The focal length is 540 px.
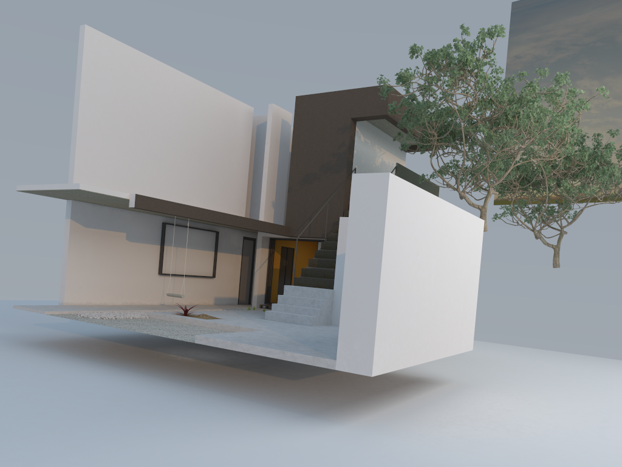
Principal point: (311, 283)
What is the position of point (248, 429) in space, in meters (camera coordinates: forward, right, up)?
(5.91, -0.69, -1.60)

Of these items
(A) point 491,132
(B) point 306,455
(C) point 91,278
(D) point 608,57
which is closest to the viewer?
(B) point 306,455

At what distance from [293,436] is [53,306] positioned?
7.01 meters

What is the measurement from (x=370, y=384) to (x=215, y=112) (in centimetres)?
903

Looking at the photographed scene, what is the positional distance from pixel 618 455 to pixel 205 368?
6.16 metres

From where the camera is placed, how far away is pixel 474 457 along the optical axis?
560 cm

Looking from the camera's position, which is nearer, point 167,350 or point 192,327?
point 192,327

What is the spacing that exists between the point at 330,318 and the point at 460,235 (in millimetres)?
3527

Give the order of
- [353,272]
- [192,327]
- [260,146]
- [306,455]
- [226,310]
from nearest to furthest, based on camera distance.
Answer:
[306,455], [353,272], [192,327], [226,310], [260,146]

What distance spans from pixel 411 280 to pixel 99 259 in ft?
25.1

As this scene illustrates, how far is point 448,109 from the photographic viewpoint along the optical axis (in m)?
10.9

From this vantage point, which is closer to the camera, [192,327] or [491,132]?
[192,327]

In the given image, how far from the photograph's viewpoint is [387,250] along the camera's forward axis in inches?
247

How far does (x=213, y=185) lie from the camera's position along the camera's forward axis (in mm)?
14591

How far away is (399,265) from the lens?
6.62m

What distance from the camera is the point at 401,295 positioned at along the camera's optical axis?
6.73 meters

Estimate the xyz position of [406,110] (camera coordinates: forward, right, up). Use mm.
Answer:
(12463, 2209, 4023)

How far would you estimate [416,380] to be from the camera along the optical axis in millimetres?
9793

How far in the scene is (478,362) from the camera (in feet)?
42.1

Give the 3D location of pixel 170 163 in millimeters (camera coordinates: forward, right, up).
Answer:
(13247, -3473, 2985)

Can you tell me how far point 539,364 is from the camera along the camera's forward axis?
44.2 ft

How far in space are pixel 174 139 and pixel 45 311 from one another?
18.5 ft

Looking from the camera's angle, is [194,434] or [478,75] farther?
[478,75]
